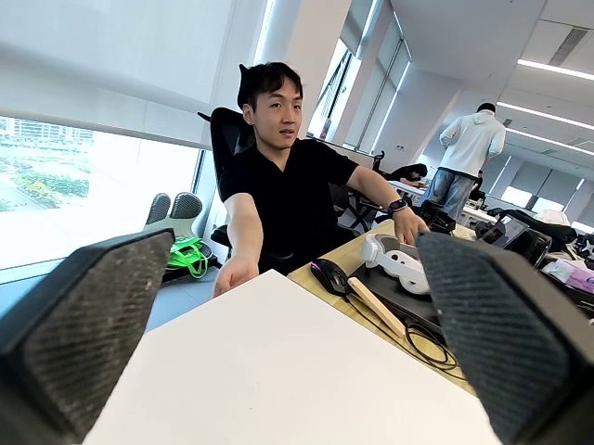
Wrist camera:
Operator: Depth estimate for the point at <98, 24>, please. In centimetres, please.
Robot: 93.9
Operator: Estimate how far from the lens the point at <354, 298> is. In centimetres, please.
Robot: 57.0
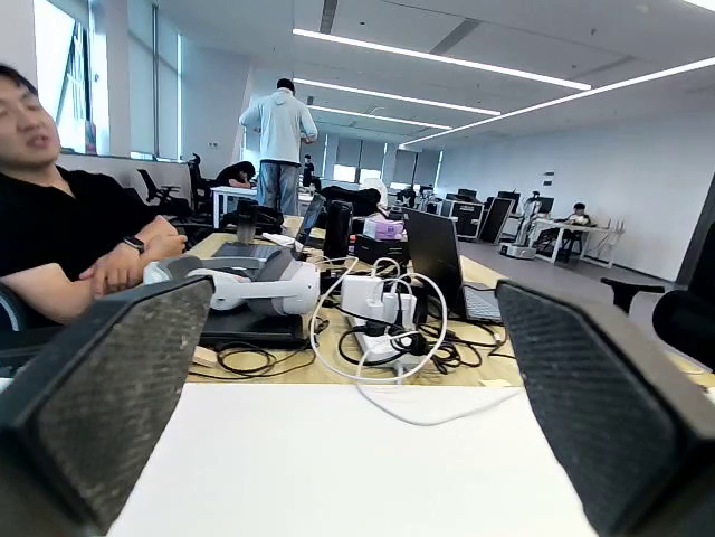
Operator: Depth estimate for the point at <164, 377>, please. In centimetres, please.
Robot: 7.2
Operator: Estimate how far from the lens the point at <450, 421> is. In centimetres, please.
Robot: 43.9
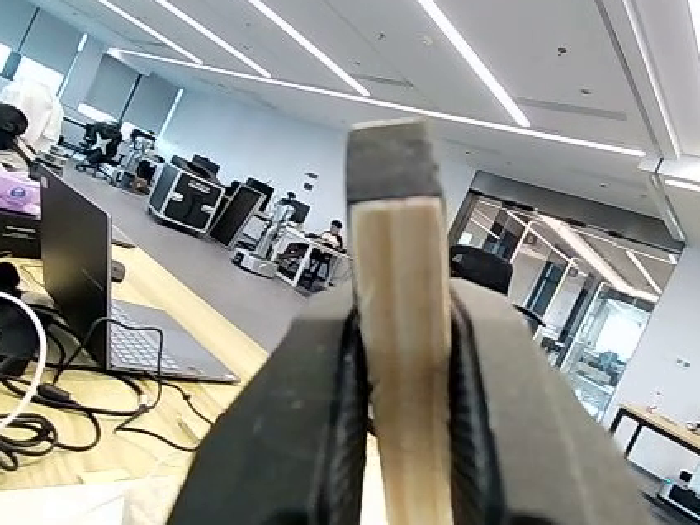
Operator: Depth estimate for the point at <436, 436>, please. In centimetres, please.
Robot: 8.4
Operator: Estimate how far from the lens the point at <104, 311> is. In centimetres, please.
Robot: 77.6
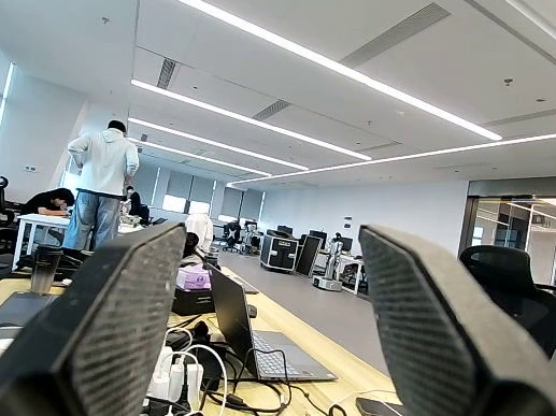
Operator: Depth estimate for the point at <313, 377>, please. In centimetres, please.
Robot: 85.0
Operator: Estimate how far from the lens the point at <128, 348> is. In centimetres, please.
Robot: 6.5
